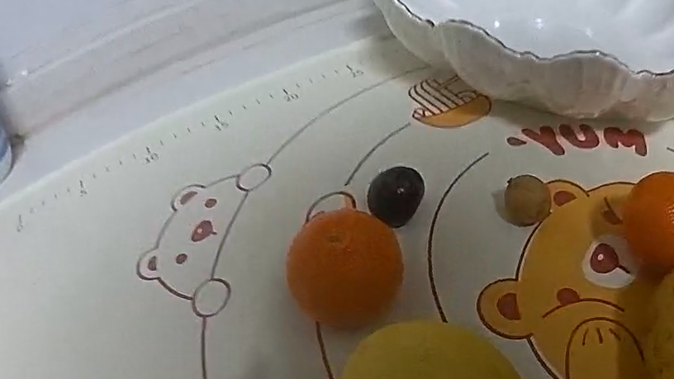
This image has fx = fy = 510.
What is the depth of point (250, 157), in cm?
28.0
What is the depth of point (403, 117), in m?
0.296
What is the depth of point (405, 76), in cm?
32.7
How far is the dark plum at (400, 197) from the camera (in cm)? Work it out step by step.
Physical span: about 2.5 cm
Opposite edges: (370, 182), (419, 206)
Span in the image = sqrt((419 - 370)^2 + (206 - 182)^2) = 55 px
Distance = focal length * physical span / span in the image = 510 * 2.5 / 55 = 23.2 cm
